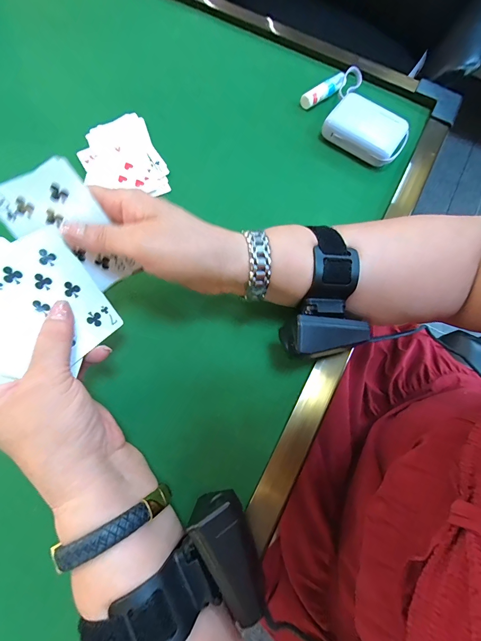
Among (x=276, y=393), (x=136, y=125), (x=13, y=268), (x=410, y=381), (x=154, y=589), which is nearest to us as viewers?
(x=154, y=589)

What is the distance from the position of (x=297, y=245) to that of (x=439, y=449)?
0.717 feet

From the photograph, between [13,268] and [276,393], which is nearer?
[13,268]

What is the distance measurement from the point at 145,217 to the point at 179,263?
3.8cm

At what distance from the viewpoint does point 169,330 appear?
0.286m

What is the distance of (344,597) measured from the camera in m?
0.329

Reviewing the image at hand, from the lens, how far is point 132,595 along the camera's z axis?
16.7 centimetres

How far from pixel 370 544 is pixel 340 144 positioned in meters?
0.409

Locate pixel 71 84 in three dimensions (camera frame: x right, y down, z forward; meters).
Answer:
(-0.201, -0.282, 0.372)

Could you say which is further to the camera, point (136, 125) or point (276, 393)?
point (136, 125)

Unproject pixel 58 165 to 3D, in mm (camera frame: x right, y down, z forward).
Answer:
(-118, -100, 201)

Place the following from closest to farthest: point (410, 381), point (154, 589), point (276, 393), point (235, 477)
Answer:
1. point (154, 589)
2. point (235, 477)
3. point (276, 393)
4. point (410, 381)

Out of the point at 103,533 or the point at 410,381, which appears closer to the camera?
the point at 103,533

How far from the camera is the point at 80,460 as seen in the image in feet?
0.595

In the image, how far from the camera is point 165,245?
0.203 metres

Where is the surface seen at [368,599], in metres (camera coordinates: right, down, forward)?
(0.107, 0.234, 0.261)

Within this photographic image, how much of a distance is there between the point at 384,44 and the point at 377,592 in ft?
3.676

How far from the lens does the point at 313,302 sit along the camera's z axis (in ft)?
0.812

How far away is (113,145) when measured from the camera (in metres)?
0.345

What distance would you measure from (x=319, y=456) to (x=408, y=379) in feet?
0.518

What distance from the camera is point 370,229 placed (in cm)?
24.7

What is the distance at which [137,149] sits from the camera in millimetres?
344

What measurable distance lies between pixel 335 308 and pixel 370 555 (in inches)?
8.48
